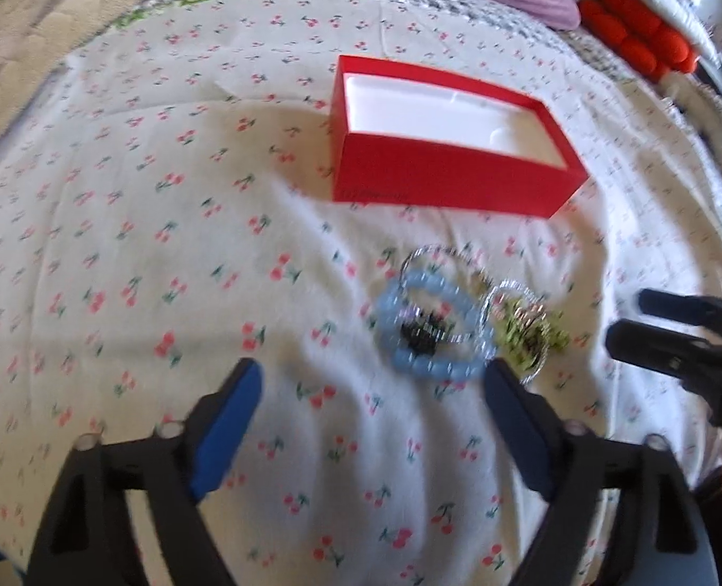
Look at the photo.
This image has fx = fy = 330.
Quick one: depth of the point at (323, 483)?
A: 0.01 metres
B: 0.06 metres
C: 0.03 metres
D: 0.13 metres
D

What's the camera's distance to the point at (609, 406)?
A: 0.34 metres
B: 0.16 metres
B

In this picture, how far from the camera is the point at (351, 350)?
A: 0.26 metres
B: 0.16 metres
B

What's the z-distance of the point at (294, 47) from the camera?
A: 0.25 metres
B: 0.12 metres
A

The point at (382, 16) is how far from the camera?
A: 0.27 metres
B: 0.13 metres
A

Looking at this photo, what's the depth of the point at (569, 451)?
A: 0.04 metres
B: 0.17 metres
C: 0.10 metres
D: 0.06 metres
D

How far does the point at (470, 196) lie from the point of view of this shot?
A: 0.11 metres
B: 0.20 metres
C: 0.06 metres
D: 0.36 metres
B

Please estimate how far the point at (470, 196) lies from the point at (323, 483).
A: 0.33 metres
B: 0.19 metres
B

